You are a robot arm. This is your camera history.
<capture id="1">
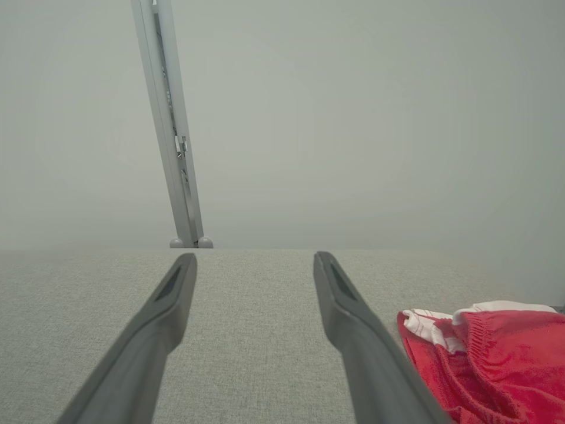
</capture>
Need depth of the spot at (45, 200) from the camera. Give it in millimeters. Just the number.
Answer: 713
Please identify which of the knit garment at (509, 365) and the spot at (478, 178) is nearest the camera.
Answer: knit garment at (509, 365)
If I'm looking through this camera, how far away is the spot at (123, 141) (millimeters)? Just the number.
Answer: 654
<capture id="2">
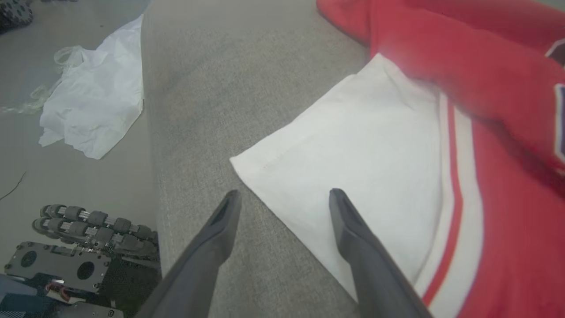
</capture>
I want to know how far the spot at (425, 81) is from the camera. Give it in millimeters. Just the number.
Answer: 141
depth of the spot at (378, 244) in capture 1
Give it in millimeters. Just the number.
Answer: 742
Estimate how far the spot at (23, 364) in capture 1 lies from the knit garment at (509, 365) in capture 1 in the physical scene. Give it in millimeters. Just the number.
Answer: 408
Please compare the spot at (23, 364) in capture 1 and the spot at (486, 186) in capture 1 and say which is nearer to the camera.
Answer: spot at (23, 364) in capture 1
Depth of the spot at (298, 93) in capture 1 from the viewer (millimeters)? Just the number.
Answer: 623
